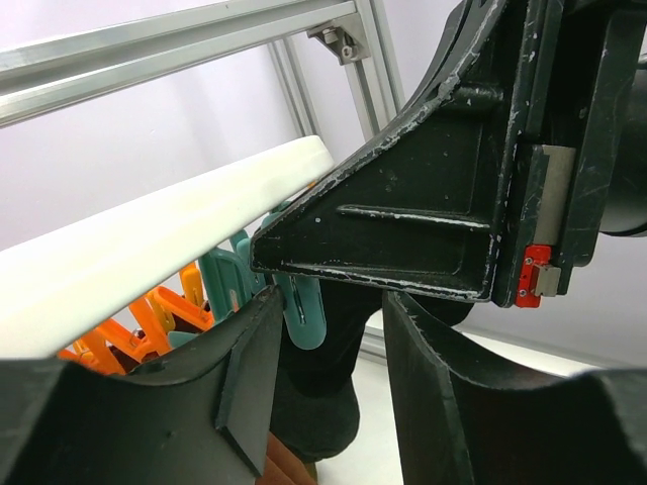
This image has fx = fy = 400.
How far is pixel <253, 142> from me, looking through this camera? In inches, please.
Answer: Approx. 25.3 in
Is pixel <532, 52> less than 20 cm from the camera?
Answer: Yes
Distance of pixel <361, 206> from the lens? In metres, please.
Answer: Approx. 0.132 m
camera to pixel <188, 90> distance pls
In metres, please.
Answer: Approx. 0.566 m
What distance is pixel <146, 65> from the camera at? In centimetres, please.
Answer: Approx. 23.2 cm
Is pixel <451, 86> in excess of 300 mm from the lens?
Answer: No
